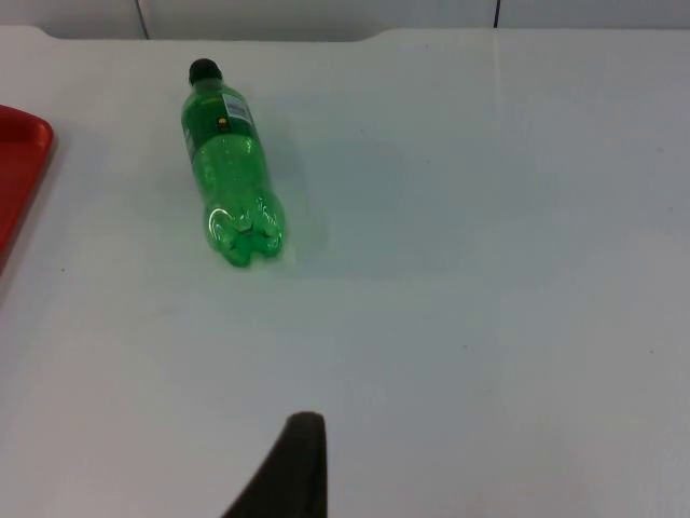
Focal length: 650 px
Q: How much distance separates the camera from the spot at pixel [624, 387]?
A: 43.7 cm, roughly.
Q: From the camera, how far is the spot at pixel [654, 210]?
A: Around 53.9 cm.
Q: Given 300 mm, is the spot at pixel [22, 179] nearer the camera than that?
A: No
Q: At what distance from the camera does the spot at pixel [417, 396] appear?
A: Estimated at 43.8 cm.
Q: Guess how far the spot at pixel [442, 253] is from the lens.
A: It's roughly 51.9 cm from the lens.
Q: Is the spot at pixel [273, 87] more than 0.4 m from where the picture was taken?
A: Yes
